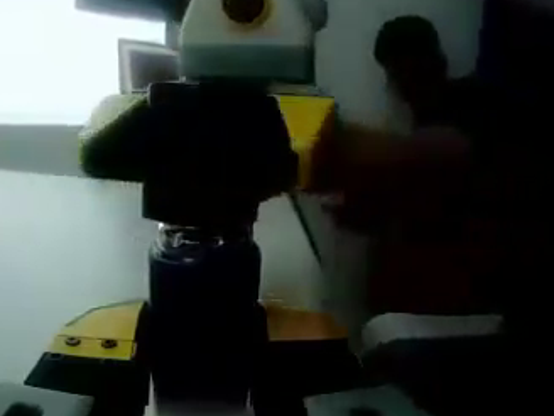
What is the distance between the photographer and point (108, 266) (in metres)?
0.30

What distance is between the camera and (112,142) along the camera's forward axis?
0.08m

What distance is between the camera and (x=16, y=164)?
1.19m

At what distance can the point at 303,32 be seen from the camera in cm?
17.1

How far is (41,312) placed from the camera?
19.9 cm

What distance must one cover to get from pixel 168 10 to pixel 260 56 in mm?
849

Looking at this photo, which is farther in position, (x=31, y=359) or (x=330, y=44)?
(x=330, y=44)

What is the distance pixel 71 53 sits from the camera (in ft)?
3.72

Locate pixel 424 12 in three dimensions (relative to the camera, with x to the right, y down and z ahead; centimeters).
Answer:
(60.5, -67.9, 112.9)

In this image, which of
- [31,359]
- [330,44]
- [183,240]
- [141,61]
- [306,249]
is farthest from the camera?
[330,44]

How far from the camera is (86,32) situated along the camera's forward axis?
3.685 feet

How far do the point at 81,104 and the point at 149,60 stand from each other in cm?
47.2

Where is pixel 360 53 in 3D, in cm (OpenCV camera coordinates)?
(31.3, -51.2, 114.3)

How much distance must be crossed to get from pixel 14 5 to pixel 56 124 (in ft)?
2.05

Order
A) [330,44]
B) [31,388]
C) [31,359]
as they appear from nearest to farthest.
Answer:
1. [31,388]
2. [31,359]
3. [330,44]

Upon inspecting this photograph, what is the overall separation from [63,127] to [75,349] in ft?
4.52

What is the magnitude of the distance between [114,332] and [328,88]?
117.6 centimetres

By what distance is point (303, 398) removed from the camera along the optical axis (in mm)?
71

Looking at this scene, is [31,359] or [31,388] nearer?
[31,388]

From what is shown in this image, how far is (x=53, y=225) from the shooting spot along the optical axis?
395mm

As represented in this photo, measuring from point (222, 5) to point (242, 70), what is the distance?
0.122ft

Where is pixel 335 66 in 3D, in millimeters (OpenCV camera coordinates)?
(216, -465, 1149)
